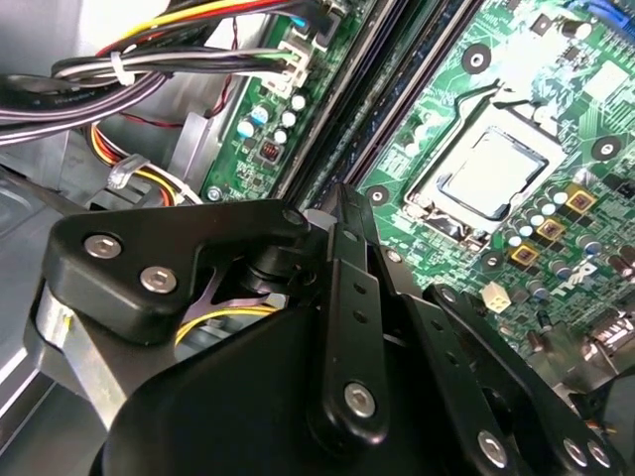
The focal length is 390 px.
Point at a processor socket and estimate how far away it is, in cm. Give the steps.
Pixel: (494, 158)
Edge pixels: (425, 222), (533, 107)
Size in pixels = √((533 − 425)² + (222 − 107)²) = 158 px
Actual size ≈ 7.1 cm
Depth = focal length × actual size ÷ size in pixels = 390 × 7.1 ÷ 158 = 17.5 cm
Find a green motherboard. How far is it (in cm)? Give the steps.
Pixel: (274, 118)
Edge pixels: (251, 80), (318, 114)
Size in pixels = √((318 − 251)² + (114 − 80)²) = 75 px
Actual size ≈ 3.4 cm
Depth = focal length × actual size ÷ size in pixels = 390 × 3.4 ÷ 75 = 17.7 cm
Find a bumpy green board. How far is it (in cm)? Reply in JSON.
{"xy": [532, 63], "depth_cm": 16.2}
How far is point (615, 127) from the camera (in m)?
0.172
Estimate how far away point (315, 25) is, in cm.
13.2
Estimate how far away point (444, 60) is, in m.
0.163
